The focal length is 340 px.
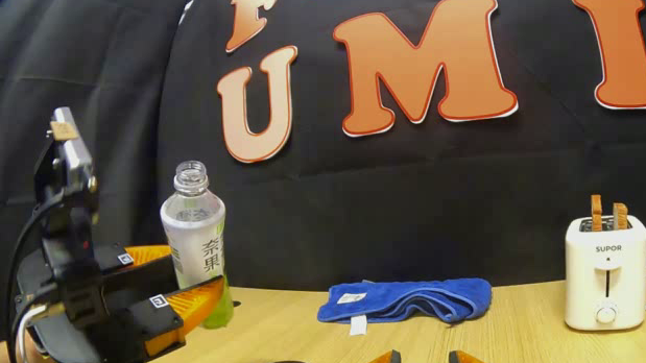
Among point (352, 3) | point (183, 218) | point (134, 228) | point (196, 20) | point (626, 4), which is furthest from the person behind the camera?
point (196, 20)

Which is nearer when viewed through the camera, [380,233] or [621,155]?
[621,155]

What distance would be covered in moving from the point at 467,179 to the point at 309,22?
1.935 feet

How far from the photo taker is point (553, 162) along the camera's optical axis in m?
0.47

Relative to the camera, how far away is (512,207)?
523 mm

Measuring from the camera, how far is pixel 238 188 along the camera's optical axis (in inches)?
35.05

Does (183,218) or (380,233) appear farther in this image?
(380,233)

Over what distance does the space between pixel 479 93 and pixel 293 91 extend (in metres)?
0.43

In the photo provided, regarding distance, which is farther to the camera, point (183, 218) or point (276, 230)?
point (276, 230)

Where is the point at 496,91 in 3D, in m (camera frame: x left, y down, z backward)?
(-0.298, -0.192, -0.522)

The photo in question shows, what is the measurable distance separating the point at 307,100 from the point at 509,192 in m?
0.49

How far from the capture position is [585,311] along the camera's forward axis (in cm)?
29.0

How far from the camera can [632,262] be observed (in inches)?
9.73

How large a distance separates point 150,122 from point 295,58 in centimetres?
63.8

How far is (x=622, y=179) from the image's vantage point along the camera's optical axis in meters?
0.39

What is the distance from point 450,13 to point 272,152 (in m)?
0.54

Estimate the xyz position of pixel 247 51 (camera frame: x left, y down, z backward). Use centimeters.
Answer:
(24.0, -41.9, -89.0)

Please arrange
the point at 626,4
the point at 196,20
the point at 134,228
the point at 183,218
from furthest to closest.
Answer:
the point at 196,20, the point at 134,228, the point at 626,4, the point at 183,218

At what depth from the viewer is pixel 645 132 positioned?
0.36m

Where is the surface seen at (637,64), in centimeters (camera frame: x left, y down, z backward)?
(-50.3, -25.4, -34.5)

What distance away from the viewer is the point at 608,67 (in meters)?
0.38

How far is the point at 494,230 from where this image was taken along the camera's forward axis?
547 millimetres

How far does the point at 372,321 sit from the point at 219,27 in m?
1.09
